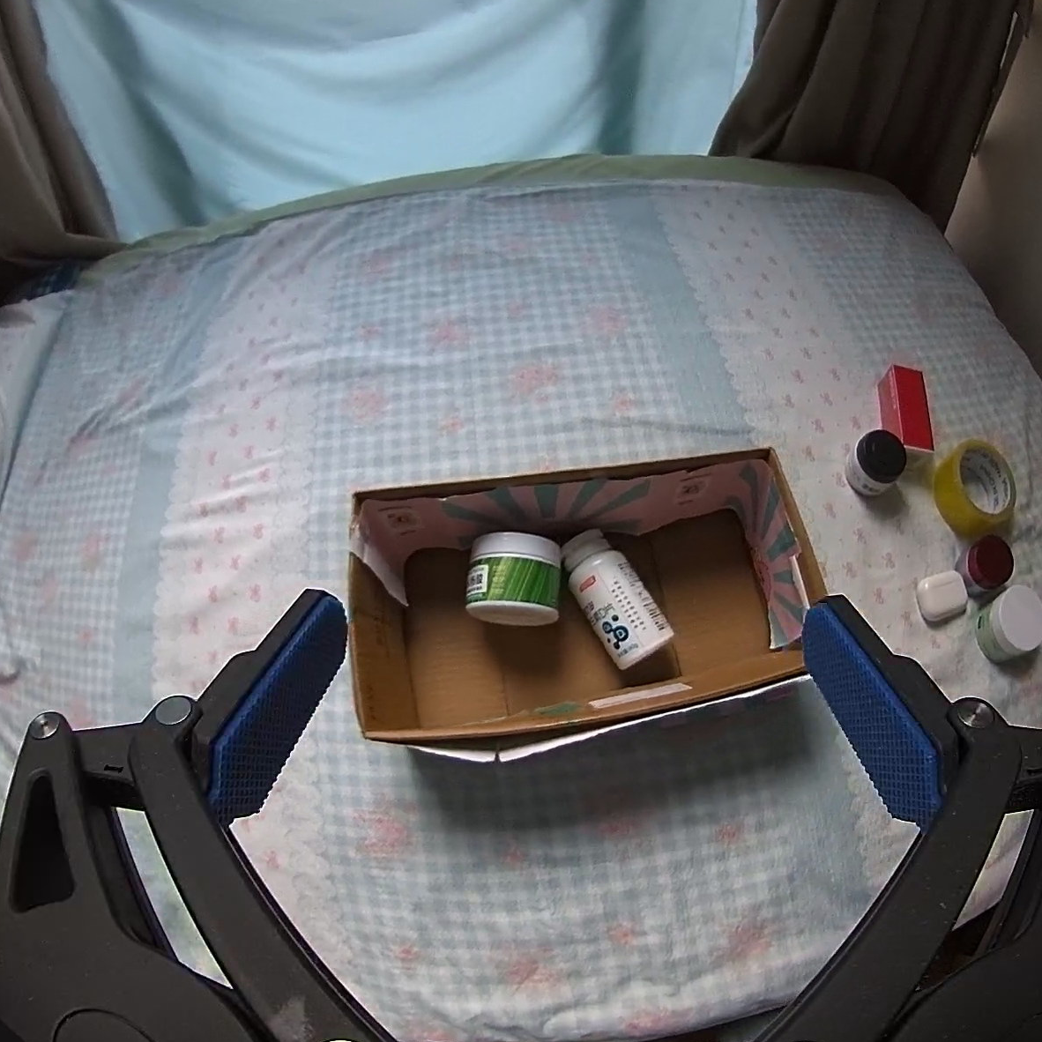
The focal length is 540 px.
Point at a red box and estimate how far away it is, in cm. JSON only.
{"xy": [902, 386], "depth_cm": 49.5}
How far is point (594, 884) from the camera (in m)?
0.300
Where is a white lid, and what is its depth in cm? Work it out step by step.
Location: (530, 545)
Edge pixels: (473, 544), (561, 550)
Apparent size = √((561 - 473)² + (550 - 544)²) = 88 px
Physical size ≈ 6.4 cm
Distance = focal length × physical size / apparent size = 540 × 6.4 / 88 = 39.3 cm
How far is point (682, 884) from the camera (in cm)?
29.8
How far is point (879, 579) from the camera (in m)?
0.435
